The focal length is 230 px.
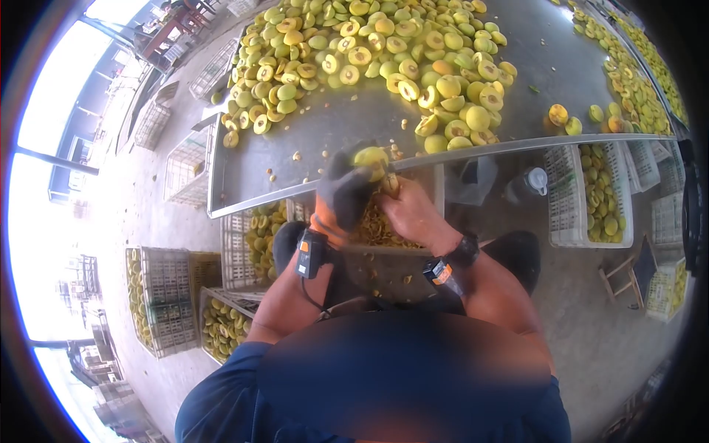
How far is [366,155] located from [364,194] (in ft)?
0.209

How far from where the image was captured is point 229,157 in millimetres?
675

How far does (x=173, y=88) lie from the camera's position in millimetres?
1903

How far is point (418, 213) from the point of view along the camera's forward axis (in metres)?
0.317

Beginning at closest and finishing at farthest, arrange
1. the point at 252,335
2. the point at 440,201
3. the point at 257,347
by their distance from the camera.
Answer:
the point at 257,347 < the point at 252,335 < the point at 440,201

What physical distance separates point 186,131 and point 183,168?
564 millimetres

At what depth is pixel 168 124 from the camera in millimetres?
1686

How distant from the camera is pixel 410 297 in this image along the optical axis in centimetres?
85.6

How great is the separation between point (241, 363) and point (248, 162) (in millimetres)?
586

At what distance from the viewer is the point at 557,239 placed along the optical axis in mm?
673

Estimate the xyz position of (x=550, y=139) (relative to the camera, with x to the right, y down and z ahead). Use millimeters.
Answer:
(493, -201, 388)

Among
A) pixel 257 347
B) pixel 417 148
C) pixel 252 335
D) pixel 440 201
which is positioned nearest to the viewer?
pixel 257 347

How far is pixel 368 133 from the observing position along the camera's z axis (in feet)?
1.777

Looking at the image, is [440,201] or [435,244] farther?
[440,201]

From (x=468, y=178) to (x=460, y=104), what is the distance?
0.419 metres

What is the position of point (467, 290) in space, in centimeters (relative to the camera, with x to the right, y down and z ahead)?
(16.5, 10.4, 29.6)

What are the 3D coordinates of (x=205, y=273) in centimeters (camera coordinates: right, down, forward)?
(-72.2, 25.9, 90.4)

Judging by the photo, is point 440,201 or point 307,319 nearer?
point 307,319

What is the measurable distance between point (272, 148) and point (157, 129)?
2350 millimetres

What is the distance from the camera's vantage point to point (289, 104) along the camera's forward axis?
0.603m

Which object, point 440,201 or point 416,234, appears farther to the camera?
point 440,201

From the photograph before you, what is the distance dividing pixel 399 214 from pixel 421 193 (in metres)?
0.048

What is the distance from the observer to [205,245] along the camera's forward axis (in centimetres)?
112.1
